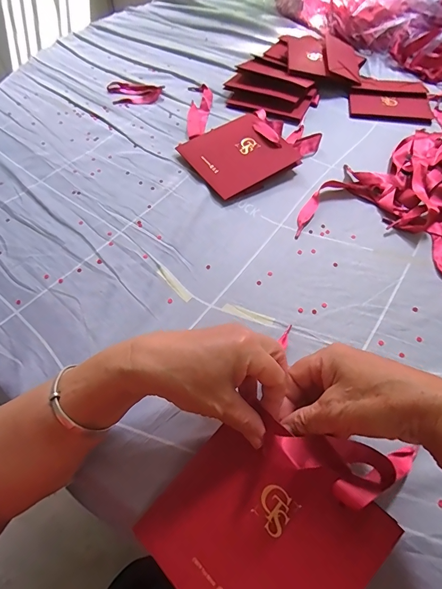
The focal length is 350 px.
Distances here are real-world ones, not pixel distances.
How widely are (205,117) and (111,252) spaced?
345 mm

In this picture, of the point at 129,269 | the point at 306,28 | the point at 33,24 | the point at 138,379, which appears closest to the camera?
the point at 138,379

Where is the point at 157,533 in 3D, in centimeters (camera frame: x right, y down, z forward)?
(-4.9, 18.4, 26.6)

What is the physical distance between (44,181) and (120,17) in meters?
0.72

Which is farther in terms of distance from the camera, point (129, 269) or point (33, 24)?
point (33, 24)

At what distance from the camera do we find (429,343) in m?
0.36

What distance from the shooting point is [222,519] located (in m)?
0.26

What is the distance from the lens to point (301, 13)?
0.85 metres

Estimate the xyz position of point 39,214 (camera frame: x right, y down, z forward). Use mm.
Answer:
(-246, -108, 469)

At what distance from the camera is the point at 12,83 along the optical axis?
2.321 ft

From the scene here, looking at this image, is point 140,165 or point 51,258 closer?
point 51,258

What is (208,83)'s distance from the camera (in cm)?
69.8

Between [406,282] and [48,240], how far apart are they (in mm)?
446

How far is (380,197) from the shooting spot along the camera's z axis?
488 mm

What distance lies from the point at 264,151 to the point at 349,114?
23.1 centimetres

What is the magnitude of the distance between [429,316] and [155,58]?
30.67 inches

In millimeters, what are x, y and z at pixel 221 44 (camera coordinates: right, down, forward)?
(1, -602, 834)

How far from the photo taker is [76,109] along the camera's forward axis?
64.3 centimetres

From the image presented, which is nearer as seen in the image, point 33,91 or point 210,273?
point 210,273

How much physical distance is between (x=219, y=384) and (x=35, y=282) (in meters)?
0.28

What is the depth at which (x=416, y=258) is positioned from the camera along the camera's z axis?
434mm

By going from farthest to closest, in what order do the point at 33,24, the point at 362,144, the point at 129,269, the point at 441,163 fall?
the point at 33,24 → the point at 362,144 → the point at 441,163 → the point at 129,269

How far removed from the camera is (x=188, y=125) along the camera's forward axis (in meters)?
0.60
